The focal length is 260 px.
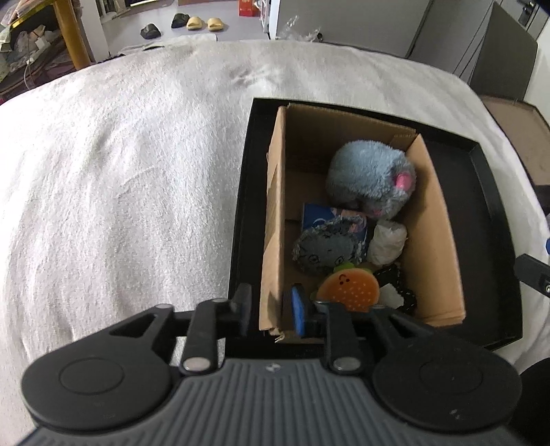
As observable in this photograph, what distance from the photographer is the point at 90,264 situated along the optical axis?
0.239 m

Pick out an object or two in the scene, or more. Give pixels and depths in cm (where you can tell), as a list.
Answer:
- orange burger-shaped toy (349, 288): 20.0 cm
- grey denim-like round toy (325, 249): 21.4 cm
- cardboard box (273, 220)
- white fuzzy blanket (120, 178): 29.1 cm
- grey plush mouse (370, 178): 20.9 cm

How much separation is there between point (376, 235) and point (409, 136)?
11.2 centimetres

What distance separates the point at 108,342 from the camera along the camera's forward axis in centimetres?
6.0

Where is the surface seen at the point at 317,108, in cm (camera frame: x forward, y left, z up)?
(21.7, -4.3, 11.1)

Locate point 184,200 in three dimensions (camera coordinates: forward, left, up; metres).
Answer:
(0.278, 0.098, 0.032)

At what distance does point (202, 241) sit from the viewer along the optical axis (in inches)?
10.10

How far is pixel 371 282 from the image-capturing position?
20.1 cm

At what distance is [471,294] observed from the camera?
0.249 meters

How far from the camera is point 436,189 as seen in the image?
19.6 centimetres

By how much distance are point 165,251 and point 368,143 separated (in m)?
0.230

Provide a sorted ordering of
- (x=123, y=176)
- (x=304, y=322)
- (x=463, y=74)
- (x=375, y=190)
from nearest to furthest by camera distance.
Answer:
(x=304, y=322) → (x=375, y=190) → (x=123, y=176) → (x=463, y=74)

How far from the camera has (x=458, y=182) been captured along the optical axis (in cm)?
32.2

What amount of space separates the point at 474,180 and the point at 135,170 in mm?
528

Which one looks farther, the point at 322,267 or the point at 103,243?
the point at 103,243

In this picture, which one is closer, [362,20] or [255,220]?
[255,220]

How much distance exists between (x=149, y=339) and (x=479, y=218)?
0.432 meters

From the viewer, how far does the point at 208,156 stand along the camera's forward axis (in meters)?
0.306
